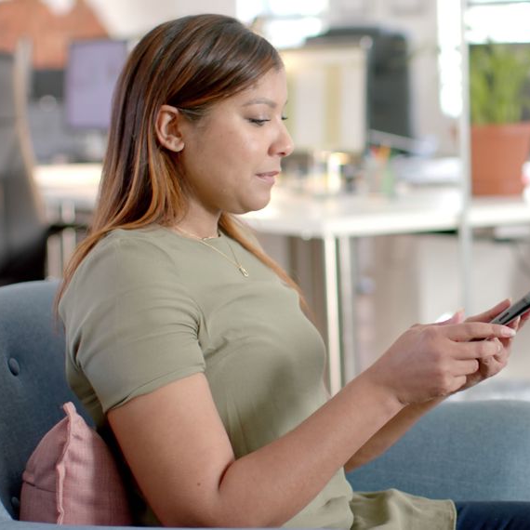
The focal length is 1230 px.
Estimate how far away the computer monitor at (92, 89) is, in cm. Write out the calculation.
Endpoints: (100, 38), (89, 129)
True size ≈ 35.9 cm
Size in pixels = sqrt((100 - 89)^2 + (129 - 38)^2) = 92 px
Distance = focal length * true size / size in pixels = 1230 * 35.9 / 92 = 480.0 cm
